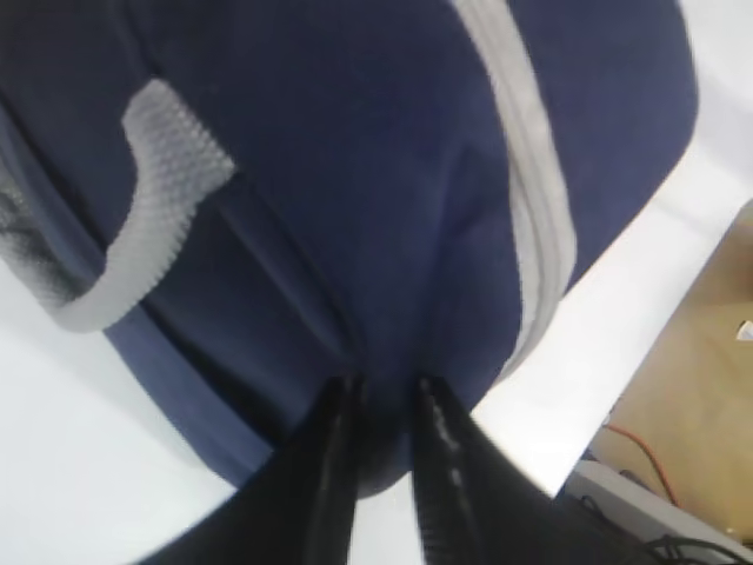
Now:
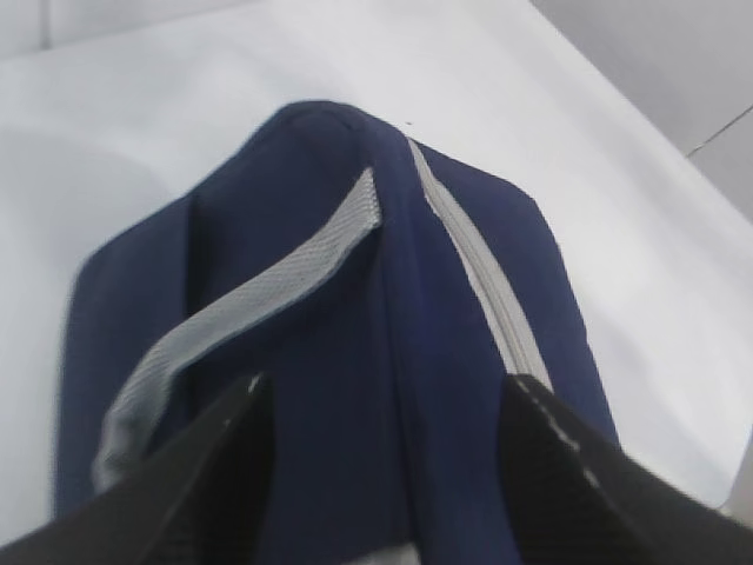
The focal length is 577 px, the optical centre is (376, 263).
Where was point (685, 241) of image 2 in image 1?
out of view
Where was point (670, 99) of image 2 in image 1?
out of view
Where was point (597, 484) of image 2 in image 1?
on the gripper
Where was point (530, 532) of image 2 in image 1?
on the gripper
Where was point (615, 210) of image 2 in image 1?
out of view
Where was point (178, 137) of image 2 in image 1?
out of view
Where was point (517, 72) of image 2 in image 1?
out of view
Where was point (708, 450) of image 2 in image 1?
out of view
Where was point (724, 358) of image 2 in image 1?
out of view
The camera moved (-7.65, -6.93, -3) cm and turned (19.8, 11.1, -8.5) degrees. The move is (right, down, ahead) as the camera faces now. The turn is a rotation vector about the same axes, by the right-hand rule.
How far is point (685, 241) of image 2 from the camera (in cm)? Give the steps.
Same point in image 1: out of view, so can't triangulate
Depth by eye ≈ 64.1 cm
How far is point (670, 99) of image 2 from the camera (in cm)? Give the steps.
Same point in image 1: out of view, so can't triangulate
Depth by eye ≈ 75.7 cm
